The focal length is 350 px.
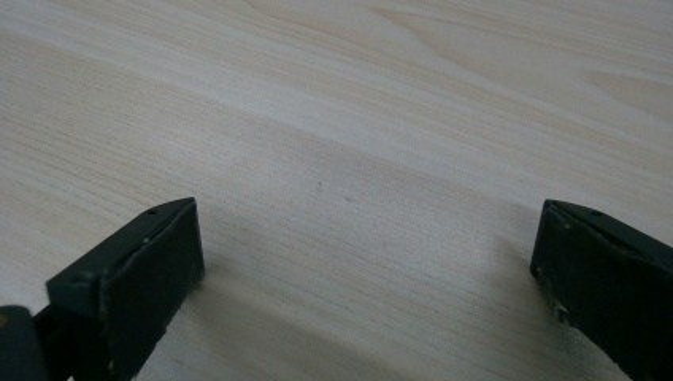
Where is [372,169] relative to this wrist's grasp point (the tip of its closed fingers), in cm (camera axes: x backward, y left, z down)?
(-0.1, -0.3, -1.3)

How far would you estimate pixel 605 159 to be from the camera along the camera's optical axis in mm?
116

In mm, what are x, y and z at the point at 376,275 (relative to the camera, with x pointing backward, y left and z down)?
(-98, -12, 24)

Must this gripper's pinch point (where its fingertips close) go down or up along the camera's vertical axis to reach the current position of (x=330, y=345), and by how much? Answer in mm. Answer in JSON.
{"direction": "down", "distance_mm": 34}

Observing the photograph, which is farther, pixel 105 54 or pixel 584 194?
pixel 105 54

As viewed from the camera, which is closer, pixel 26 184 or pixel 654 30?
pixel 26 184

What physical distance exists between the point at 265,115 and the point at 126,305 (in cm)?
8.1

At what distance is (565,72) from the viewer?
133 mm

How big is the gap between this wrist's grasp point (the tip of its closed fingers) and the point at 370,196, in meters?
0.006

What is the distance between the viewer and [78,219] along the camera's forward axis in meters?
0.105

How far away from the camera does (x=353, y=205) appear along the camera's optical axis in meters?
0.108

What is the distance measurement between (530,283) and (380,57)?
0.313 ft

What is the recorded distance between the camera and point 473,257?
3.97 inches

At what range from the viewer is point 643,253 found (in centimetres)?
6.1

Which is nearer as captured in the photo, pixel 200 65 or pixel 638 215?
pixel 638 215

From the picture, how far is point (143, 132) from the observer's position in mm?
120

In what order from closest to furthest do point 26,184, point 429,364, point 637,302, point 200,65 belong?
point 637,302
point 429,364
point 26,184
point 200,65

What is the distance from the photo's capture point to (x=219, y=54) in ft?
0.448

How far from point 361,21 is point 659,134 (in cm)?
11.8

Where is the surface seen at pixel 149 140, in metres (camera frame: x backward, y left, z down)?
(-0.118, 0.064, -0.017)

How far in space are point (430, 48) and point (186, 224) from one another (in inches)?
4.49

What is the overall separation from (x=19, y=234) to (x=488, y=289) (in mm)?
139

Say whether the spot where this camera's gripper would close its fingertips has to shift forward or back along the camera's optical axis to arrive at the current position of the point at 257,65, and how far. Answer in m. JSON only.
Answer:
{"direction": "forward", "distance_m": 0.022}

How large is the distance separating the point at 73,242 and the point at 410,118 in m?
0.114

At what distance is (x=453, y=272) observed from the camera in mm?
99

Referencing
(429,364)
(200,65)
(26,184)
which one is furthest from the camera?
(200,65)

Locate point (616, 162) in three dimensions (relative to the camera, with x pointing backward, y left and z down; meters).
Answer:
(-0.116, -0.095, -0.009)
